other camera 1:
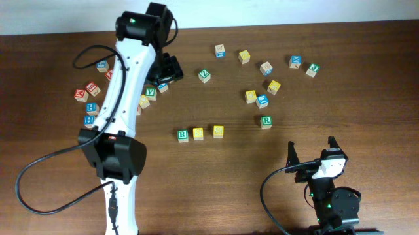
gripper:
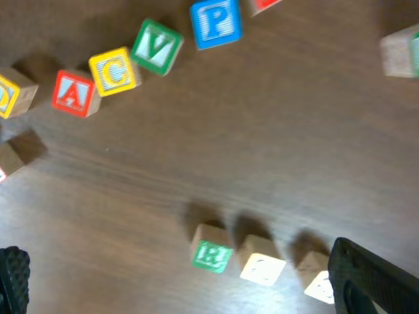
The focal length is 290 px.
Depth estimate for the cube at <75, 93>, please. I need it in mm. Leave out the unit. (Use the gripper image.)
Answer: 226
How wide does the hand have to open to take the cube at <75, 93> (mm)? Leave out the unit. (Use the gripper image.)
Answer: 35
